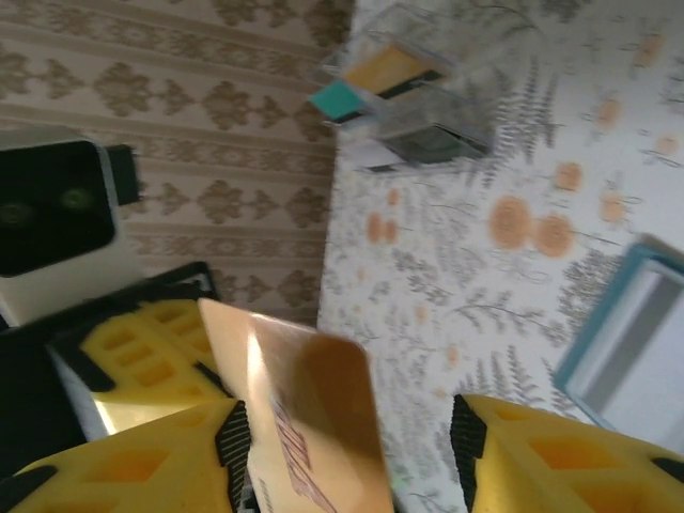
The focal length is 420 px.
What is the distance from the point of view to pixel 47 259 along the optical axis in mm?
143

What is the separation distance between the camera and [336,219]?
0.62m

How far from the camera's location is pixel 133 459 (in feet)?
0.23

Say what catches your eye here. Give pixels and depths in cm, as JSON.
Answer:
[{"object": "tan-orange credit card", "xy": [301, 390], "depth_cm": 8.7}]

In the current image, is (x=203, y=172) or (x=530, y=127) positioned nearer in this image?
(x=530, y=127)

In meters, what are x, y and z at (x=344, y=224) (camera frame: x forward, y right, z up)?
(0.593, -0.001, 0.044)

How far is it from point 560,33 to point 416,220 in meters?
0.20

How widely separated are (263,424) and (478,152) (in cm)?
28.7

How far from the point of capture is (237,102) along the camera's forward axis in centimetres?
60.8

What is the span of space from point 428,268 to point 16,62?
548 millimetres

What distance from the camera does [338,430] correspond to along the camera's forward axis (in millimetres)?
84

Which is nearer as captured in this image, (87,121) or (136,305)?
(136,305)

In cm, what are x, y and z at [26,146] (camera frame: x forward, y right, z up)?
(12.7, -9.9, 3.4)

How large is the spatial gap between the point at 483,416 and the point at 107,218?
5.71 inches

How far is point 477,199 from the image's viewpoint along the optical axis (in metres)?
0.35

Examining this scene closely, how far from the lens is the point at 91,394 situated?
0.11 meters

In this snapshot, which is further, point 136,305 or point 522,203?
point 522,203

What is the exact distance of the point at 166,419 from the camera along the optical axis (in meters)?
0.08
